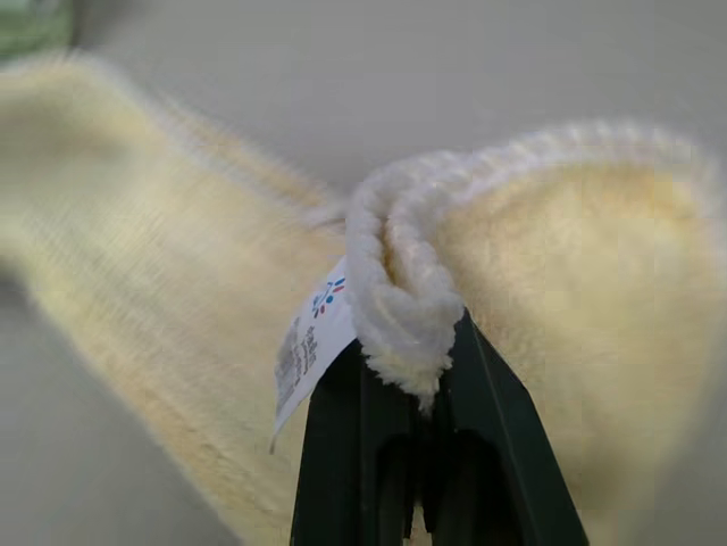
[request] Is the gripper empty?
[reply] No, it's holding the edge of a cloth.
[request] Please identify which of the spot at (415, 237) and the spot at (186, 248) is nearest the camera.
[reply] spot at (415, 237)
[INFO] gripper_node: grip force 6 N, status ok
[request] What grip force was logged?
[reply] 6 N
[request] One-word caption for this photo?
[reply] Washcloth
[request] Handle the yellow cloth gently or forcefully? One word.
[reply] Gently
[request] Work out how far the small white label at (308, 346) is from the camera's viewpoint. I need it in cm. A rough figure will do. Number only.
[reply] 8
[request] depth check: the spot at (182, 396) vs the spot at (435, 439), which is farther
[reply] spot at (182, 396)
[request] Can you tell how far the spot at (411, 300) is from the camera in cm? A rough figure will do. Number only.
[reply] 7
